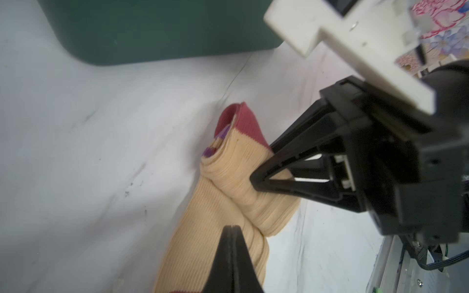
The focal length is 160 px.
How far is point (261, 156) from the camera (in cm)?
13.4
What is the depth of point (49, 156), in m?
0.103
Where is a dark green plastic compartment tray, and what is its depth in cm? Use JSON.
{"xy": [108, 32], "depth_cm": 11.2}
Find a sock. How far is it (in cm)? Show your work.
Position in the image: (227, 202)
Edge pixels: (193, 195), (281, 228)
Size in the image = √((281 − 193)² + (228 − 195)²) = 94 px
Real size ≈ 7.8 cm
Depth = focal length × real size ÷ size in the image = 160 × 7.8 ÷ 94 = 13.3 cm
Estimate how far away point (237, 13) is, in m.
0.157
